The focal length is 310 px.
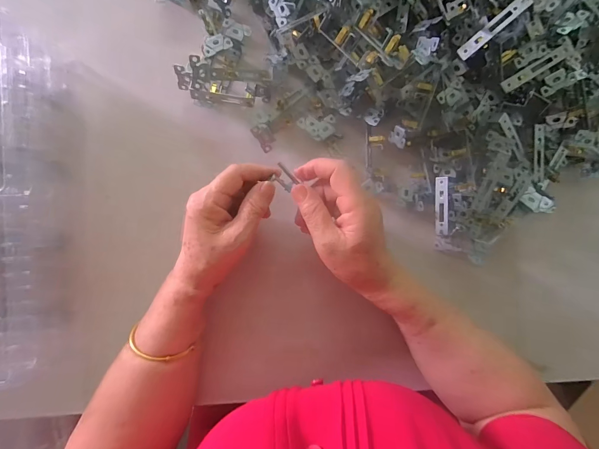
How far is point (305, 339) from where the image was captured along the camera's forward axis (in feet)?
1.211

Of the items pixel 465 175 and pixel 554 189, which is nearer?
pixel 465 175

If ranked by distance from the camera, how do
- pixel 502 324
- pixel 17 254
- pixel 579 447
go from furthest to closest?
1. pixel 502 324
2. pixel 17 254
3. pixel 579 447

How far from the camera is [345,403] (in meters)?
0.254

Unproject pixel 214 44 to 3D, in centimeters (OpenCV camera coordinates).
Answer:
(-9.5, -20.2, 34.8)

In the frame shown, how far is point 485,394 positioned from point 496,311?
139 mm

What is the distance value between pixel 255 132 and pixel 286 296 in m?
0.196

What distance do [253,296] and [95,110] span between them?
285mm

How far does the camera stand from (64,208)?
13.69 inches

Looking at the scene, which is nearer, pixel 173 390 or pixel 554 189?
pixel 173 390

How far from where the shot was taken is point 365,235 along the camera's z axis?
0.279 meters

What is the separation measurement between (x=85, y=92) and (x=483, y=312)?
1.819 feet

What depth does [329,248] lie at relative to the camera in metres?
0.282

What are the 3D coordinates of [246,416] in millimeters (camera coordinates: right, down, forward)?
(-44, 159, 259)

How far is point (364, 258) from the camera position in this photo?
0.281 m

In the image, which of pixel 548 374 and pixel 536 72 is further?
pixel 548 374

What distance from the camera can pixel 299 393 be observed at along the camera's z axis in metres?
0.271

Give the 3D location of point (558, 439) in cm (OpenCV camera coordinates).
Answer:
(21.6, 17.9, 25.2)

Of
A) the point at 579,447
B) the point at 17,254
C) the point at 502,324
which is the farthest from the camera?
the point at 502,324

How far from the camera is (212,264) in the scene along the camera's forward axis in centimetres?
29.6

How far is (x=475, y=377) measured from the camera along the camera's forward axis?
30.5cm

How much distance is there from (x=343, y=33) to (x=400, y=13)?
0.266ft

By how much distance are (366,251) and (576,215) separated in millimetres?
321
